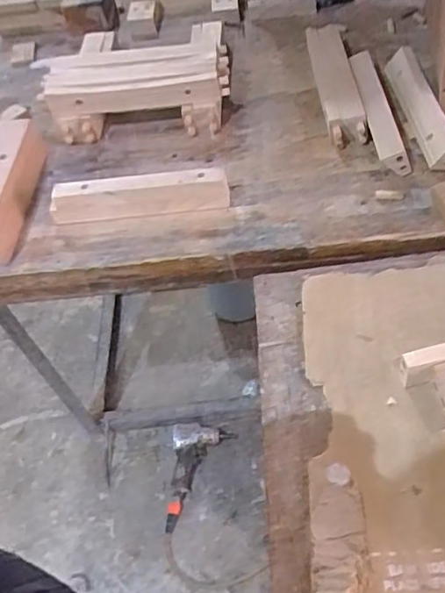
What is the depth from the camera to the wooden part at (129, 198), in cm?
77.4
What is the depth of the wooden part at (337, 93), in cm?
91.6
